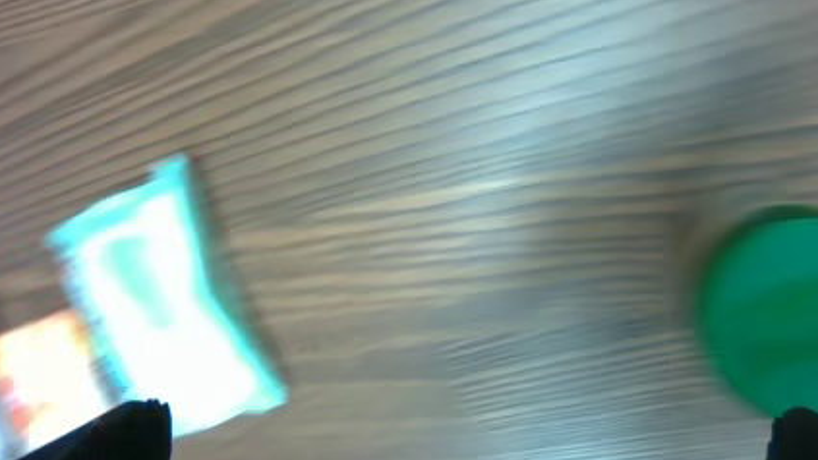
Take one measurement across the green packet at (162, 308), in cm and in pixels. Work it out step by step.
Real size ≈ 12.6 cm
Endpoints: (114, 195), (213, 426)
Size in pixels = √((213 − 114)² + (426 − 195)²) = 251 px
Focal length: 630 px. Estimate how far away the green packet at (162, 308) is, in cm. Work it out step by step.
Distance from the camera = focal length × real size / size in pixels = 630 × 12.6 / 251 = 31.6 cm
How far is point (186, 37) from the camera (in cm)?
30.5
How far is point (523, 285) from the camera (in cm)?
29.0
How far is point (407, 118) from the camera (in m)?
0.289
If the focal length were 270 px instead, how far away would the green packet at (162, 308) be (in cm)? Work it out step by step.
Distance from the camera = focal length × real size / size in pixels = 270 × 12.6 / 251 = 13.6 cm
